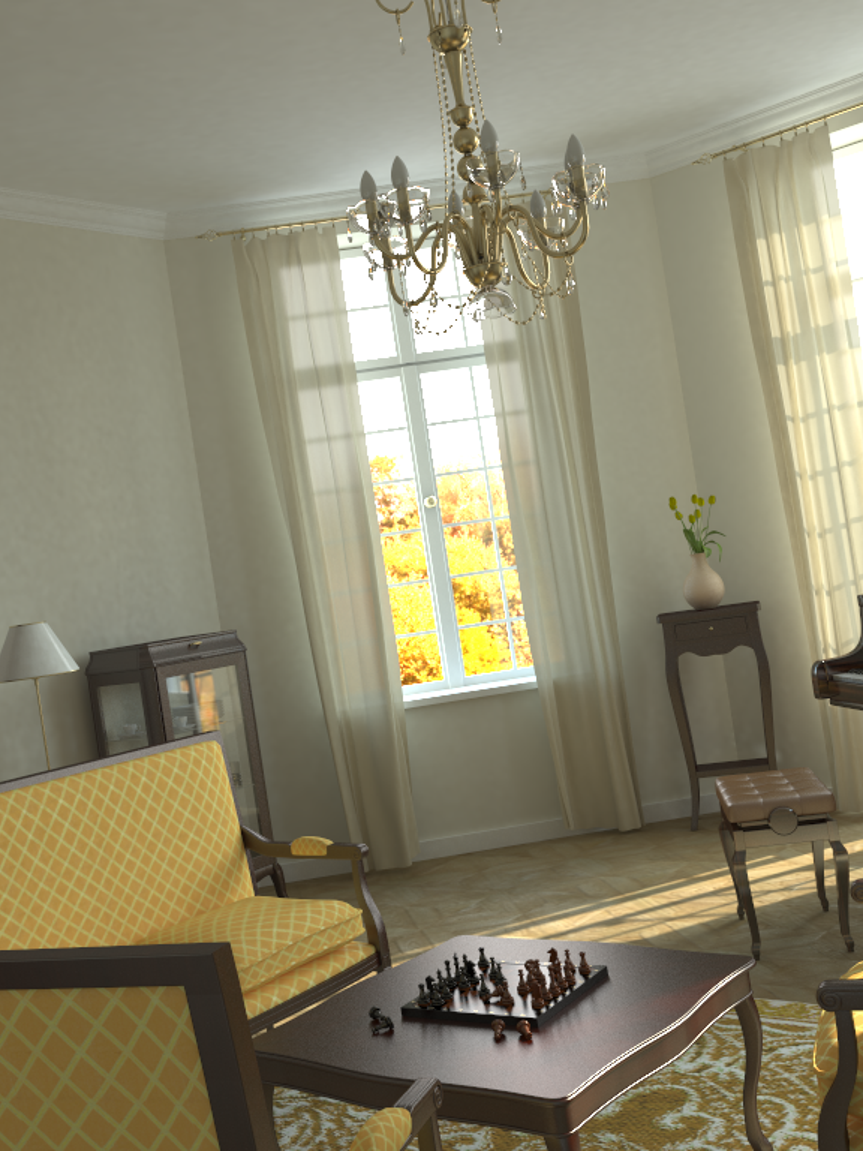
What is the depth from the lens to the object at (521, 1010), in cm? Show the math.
Edge pixels: (400, 1010), (608, 977)
Actual size across the view ≈ 49.7 cm
Size in pixels = sqrt((608 - 400)^2 + (1010 - 977)^2) = 211 px
Focal length ≈ 1330 px
Distance from the camera = focal length * actual size / size in pixels = 1330 * 49.7 / 211 = 313.3 cm
